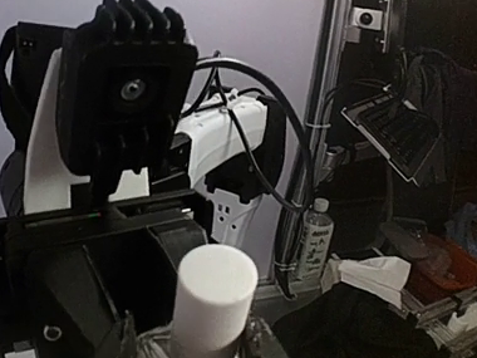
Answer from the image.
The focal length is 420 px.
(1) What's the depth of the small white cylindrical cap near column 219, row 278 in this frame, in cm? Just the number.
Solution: 7.9
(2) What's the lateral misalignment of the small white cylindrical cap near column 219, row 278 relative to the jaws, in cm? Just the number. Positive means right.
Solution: 0.6
